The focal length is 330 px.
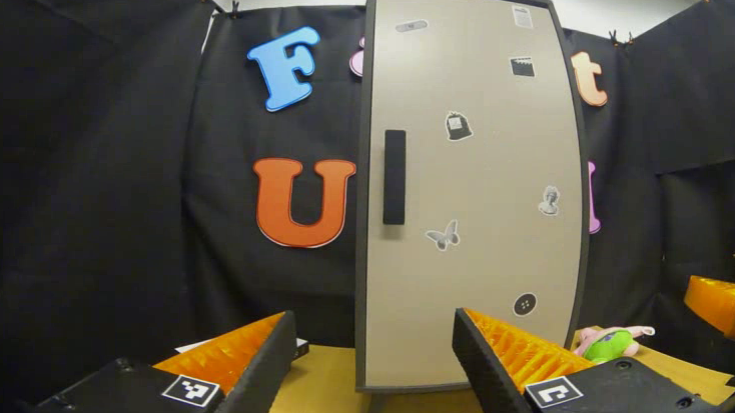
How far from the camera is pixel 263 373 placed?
0.369 ft

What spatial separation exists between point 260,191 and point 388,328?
0.619m

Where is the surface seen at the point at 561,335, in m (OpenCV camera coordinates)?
(0.330, 0.268, 0.445)

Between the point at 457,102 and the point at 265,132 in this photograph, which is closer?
the point at 457,102

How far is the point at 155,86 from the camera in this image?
738 millimetres

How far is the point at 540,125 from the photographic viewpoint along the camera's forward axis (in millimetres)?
448

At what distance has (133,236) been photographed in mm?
698

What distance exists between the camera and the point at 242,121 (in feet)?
3.026

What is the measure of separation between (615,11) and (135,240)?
7.970ft

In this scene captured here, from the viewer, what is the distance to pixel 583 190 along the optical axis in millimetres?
445

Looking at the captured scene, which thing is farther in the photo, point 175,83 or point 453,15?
point 175,83

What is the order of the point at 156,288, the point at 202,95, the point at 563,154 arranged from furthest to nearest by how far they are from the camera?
the point at 202,95 → the point at 156,288 → the point at 563,154

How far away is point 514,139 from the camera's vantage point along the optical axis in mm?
450

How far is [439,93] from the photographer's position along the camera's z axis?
0.452m

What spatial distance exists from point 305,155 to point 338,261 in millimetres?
360

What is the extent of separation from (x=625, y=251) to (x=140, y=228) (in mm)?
1562

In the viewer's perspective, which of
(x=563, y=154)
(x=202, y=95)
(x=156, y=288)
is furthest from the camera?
(x=202, y=95)

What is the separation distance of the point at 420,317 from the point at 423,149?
0.940 ft

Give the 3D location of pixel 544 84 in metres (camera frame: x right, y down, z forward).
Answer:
(0.300, -0.229, 0.446)

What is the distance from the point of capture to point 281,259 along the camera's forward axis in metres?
0.891

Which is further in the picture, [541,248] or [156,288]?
[156,288]

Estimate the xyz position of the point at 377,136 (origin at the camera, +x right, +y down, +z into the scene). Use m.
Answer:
(0.013, -0.115, 0.454)

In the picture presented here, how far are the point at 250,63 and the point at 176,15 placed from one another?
350 millimetres
